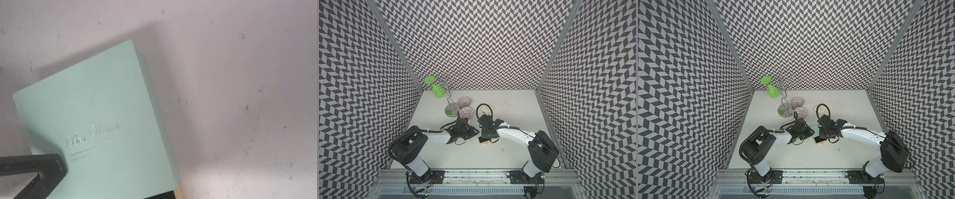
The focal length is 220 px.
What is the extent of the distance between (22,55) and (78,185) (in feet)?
0.37

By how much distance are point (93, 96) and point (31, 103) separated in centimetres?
4.5

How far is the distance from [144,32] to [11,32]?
0.11 m

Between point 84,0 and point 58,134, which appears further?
point 84,0

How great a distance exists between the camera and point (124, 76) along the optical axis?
0.462 ft

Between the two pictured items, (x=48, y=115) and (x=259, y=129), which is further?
(x=259, y=129)

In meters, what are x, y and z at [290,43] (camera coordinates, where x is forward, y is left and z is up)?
(0.165, -0.083, 0.031)

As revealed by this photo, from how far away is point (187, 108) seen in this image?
16.7 cm

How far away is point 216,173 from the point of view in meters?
0.16

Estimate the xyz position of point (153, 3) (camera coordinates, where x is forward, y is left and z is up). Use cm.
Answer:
(17.1, 0.5, 6.1)

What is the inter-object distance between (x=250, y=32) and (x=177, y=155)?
0.300 feet

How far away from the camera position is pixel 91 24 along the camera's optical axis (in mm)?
173

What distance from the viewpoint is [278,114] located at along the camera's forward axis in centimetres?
16.3

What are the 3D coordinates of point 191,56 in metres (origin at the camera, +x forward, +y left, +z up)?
(0.168, -0.022, 0.027)

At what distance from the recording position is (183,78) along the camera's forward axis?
168 mm

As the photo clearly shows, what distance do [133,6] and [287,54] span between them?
108 mm

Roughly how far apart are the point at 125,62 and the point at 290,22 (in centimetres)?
10.9

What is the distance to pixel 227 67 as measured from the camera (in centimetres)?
16.6

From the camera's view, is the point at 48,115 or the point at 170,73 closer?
the point at 48,115

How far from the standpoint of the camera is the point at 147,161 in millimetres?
135

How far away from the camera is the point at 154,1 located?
0.17m
